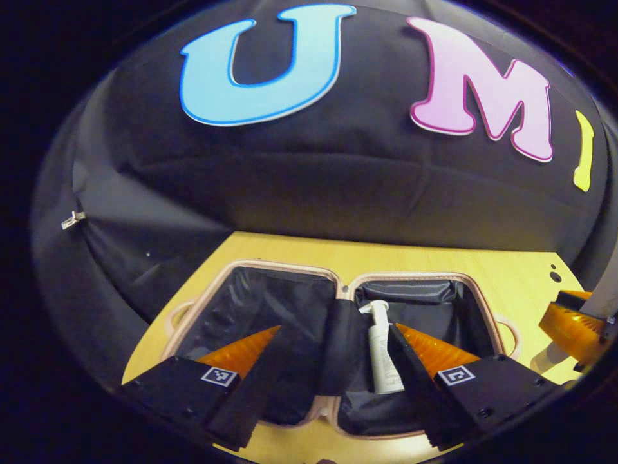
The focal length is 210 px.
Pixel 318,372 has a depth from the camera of eight inches.
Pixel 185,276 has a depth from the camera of twenty-two inches.
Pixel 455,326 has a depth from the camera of ten inches.
